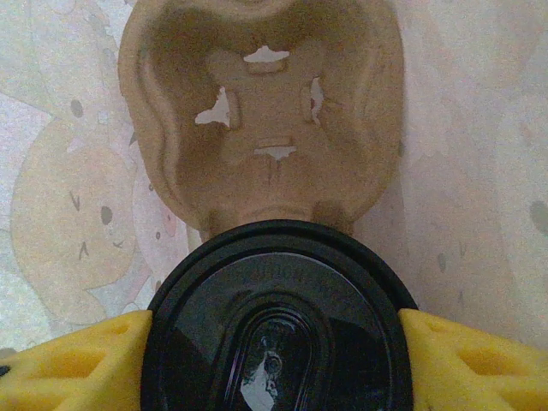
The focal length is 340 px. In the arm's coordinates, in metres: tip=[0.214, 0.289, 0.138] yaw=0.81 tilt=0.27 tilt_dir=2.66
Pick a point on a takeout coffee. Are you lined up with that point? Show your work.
Takeout coffee: pixel (278, 334)
Spot straight below the gripper: (278, 328)
Error right in the image ≈ 0.000 m
Error up in the image ≈ 0.004 m
Image right, in the arm's axes = (cos(yaw), sin(yaw)) = (cos(0.81), sin(0.81)) = (0.689, 0.724)
Image up, in the arm's axes = (-sin(yaw), cos(yaw)) = (-0.724, 0.689)
Move = error right × image right + error up × image up = 0.000 × (0.689, 0.724) + 0.004 × (-0.724, 0.689) = (-0.003, 0.003) m
New position = tip + move = (0.214, 0.289) + (-0.003, 0.003) = (0.211, 0.292) m
Distance to move = √((-0.003)² + 0.003²) = 0.004 m
Lined up (within 0.02 m)? 0.004 < 0.02, so yes
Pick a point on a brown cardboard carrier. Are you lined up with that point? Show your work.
Brown cardboard carrier: pixel (261, 128)
Spot straight below the gripper: (278, 328)
Error right in the image ≈ -0.013 m
Error up in the image ≈ 0.055 m
Image right, in the arm's axes = (cos(yaw), sin(yaw)) = (cos(0.81), sin(0.81)) = (0.689, 0.724)
Image up, in the arm's axes = (-sin(yaw), cos(yaw)) = (-0.724, 0.689)
Move = error right × image right + error up × image up = -0.013 × (0.689, 0.724) + 0.055 × (-0.724, 0.689) = (-0.049, 0.028) m
New position = tip + move = (0.214, 0.289) + (-0.049, 0.028) = (0.165, 0.317) m
Distance to move = √((-0.049)² + 0.028²) = 0.056 m
Lined up (within 0.02 m)? 0.056 ≥ 0.02, so no
